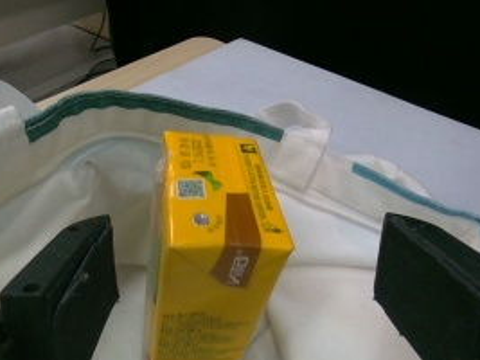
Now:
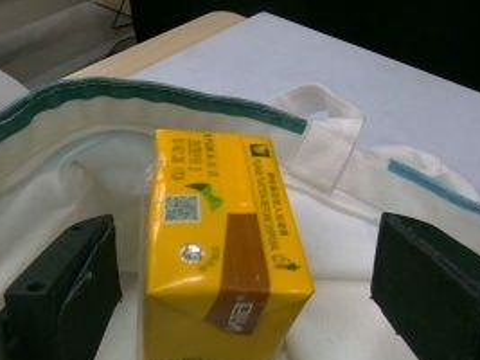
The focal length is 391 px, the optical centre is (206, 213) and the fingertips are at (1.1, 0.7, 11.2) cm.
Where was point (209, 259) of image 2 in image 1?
[214, 224]
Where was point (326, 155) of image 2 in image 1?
[300, 159]
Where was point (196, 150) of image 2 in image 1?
[198, 147]
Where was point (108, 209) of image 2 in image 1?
[113, 205]
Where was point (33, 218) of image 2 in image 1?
[53, 209]
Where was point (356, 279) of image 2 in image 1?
[328, 265]
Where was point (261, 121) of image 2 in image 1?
[245, 130]
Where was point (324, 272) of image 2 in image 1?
[300, 258]
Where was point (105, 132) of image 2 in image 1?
[112, 138]
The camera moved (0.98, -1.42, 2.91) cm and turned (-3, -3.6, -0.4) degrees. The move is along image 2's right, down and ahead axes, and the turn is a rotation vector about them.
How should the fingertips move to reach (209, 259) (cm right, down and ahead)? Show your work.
In image 1: (214, 224)
Lens distortion: small
Without the rotation = (214, 224) rotated by (3, 3.6, 0.4) degrees = (239, 204)
Parallax in y = 204 - 259 = -55 px
Pixels from centre = 204 - 213 = -9 px
Depth = (focal length · move down - pixels from centre · move ahead) / parallax = (391 · (-1.42) - (-9) · 2.91) / (-55) = (-555.22 - (-26.19)) / (-55) = -529.03 / (-55) = 9.6 cm
Right of the camera = (x - centre x) · depth / focal length = (209 - 206) · 9.6 / 391 = 0.1 cm
Down from the camera = (y - centre y) · depth / focal length = (259 - 213) · 9.6 / 391 = 1.1 cm
Offset = (right, down, depth) - fingertips = (0.1, 1.1, 9.6) - (1.1, 0.7, 11.2) = (-1.0, 0.4, -1.6) cm
Is that point where the fingertips would close? yes
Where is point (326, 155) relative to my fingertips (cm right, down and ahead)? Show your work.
In image 1: (300, 159)
Lens distortion: small
Without the rotation = (300, 159) rotated by (3, 3.6, 0.4) degrees = (328, 138)
Parallax in y = 138 - 155 = -17 px
Pixels from centre = 138 - 213 = -75 px
Depth = (focal length · move down - pixels from centre · move ahead) / parallax = (391 · (-1.42) - (-75) · 2.91) / (-17) = (-555.22 - (-218.25)) / (-17) = -336.97 / (-17) = 19.8 cm
Right of the camera = (x - centre x) · depth / focal length = (326 - 206) · 19.8 / 391 = 6.1 cm
Down from the camera = (y - centre y) · depth / focal length = (155 - 213) · 19.8 / 391 = -2.9 cm
Offset = (right, down, depth) - fingertips = (6.1, -2.9, 19.8) - (1.1, 0.7, 11.2) = (5.0, -3.6, 8.6) cm
Is that point where the fingertips would close? no
